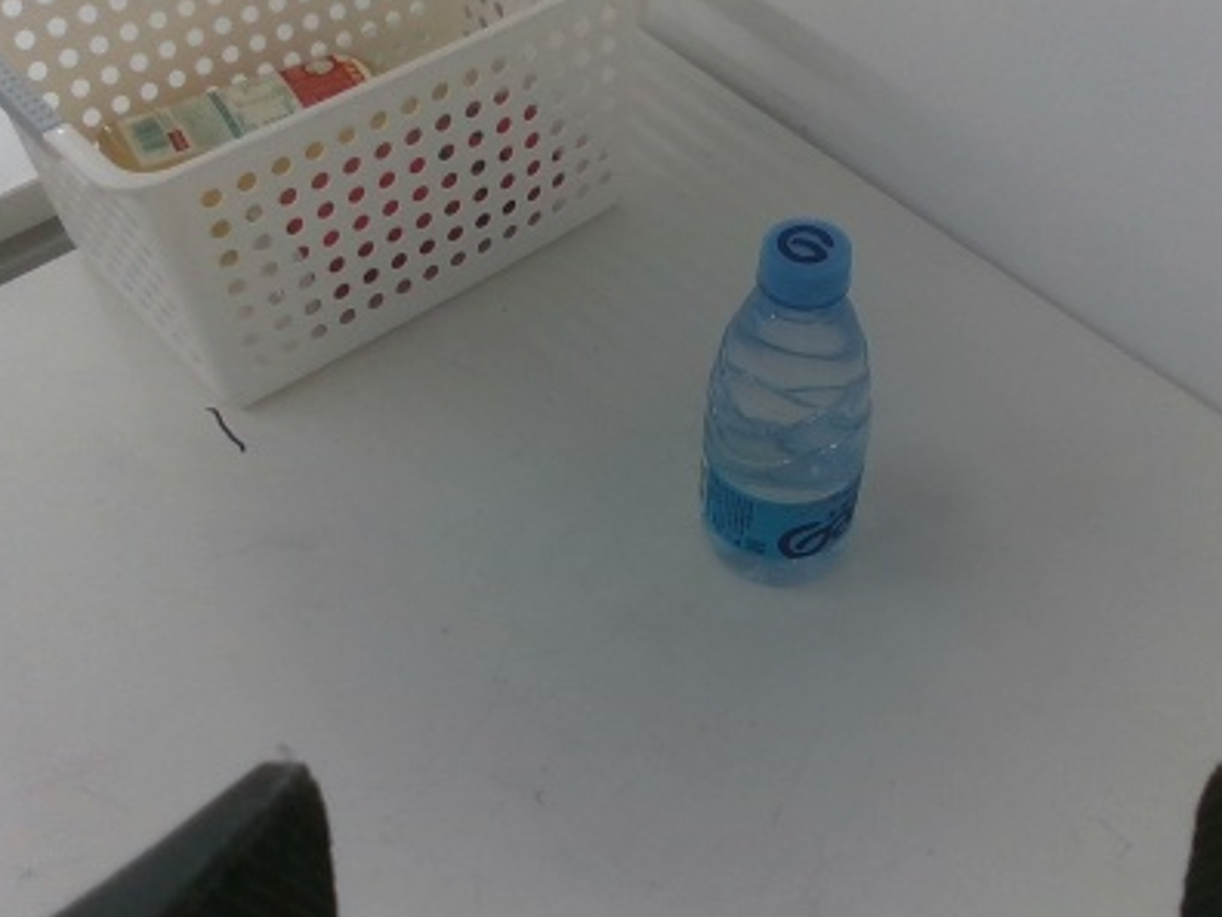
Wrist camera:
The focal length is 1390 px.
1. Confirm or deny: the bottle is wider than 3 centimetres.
yes
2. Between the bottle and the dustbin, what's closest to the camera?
the bottle
